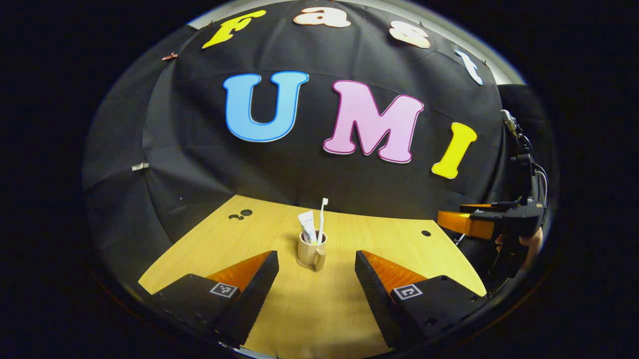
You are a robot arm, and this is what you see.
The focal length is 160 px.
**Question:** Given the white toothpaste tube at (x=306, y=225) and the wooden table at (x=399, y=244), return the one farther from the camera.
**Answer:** wooden table

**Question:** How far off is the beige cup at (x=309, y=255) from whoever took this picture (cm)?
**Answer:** 40.1

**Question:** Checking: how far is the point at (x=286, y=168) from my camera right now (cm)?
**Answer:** 62.5

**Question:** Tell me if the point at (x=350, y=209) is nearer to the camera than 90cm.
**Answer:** yes

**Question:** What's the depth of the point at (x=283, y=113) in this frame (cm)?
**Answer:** 50.5

